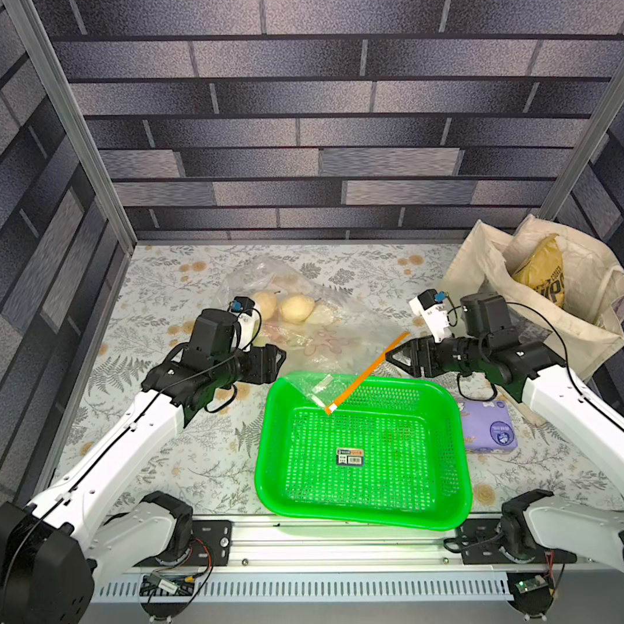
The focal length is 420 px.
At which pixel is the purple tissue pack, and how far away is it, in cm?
(489, 425), 82.8 cm
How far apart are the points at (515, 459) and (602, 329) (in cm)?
32.2
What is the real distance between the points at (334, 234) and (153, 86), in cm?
61.0
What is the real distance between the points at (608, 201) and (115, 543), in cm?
113.5
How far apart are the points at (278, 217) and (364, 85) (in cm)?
43.2
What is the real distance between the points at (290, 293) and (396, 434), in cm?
43.5
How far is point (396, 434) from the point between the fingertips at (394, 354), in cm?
19.5
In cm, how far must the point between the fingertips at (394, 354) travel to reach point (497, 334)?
21.6
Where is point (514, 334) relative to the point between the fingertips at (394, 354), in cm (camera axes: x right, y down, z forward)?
15.0, -6.0, -16.3
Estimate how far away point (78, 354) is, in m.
1.017
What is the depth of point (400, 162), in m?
1.079
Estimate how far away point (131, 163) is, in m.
1.064
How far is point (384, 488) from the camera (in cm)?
81.6
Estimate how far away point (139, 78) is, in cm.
90.1
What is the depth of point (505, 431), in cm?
82.2
